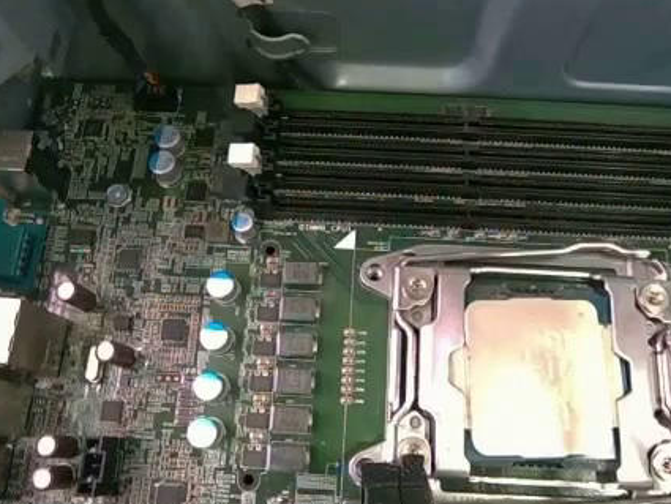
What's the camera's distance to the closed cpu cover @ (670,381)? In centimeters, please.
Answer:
The closed cpu cover @ (670,381) sits about 17.2 cm away.
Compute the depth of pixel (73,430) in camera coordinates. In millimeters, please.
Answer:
Looks like 178 mm.
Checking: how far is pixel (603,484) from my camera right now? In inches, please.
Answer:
Pixel (603,484) sits about 6.5 in away.
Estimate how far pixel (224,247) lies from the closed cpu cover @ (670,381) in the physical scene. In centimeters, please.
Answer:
13.5 cm or so.
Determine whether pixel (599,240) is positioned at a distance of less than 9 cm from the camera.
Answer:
no
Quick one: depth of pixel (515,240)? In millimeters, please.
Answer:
Maybe 190 mm.
